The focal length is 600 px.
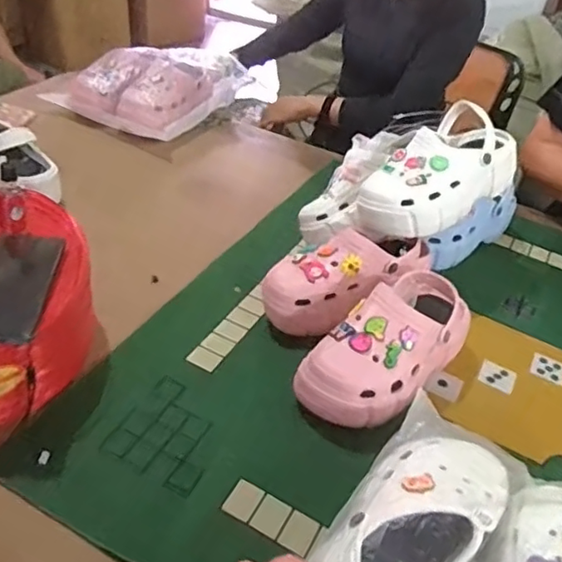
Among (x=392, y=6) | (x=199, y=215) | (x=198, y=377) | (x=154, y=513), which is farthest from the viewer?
(x=392, y=6)

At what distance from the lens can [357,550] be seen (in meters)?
0.476

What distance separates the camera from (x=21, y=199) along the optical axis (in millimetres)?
697

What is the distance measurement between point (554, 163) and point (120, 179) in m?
0.804

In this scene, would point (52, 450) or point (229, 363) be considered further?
point (229, 363)

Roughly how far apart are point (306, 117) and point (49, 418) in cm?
103.4

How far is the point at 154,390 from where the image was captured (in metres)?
0.712

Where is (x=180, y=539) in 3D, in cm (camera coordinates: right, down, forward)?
(-9.6, 24.9, 57.8)

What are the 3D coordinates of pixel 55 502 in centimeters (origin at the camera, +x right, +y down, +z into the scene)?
(-22.4, 22.0, 59.6)

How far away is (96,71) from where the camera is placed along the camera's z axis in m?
1.225

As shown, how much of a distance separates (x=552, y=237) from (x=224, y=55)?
0.829 m

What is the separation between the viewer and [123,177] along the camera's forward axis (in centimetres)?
107.6

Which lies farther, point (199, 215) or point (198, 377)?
point (199, 215)

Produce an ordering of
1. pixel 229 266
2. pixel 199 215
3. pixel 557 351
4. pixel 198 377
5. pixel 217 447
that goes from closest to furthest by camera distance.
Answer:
pixel 217 447
pixel 198 377
pixel 557 351
pixel 229 266
pixel 199 215

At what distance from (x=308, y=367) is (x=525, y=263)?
21.10 inches

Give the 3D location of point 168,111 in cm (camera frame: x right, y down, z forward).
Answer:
(-22.6, -33.9, 120.4)

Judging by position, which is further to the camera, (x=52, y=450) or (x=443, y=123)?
(x=443, y=123)

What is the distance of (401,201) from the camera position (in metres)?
0.819

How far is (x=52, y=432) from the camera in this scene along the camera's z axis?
63.9 cm

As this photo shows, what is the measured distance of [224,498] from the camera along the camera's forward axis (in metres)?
0.605

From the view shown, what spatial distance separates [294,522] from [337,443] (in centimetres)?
11.0

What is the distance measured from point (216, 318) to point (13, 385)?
282 mm

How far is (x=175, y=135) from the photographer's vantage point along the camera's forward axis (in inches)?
47.97
